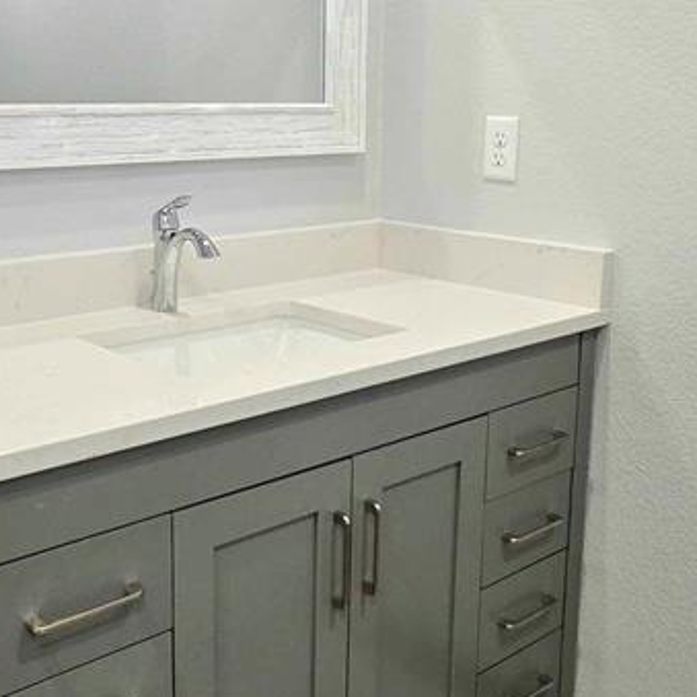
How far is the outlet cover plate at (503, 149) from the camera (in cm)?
185.3
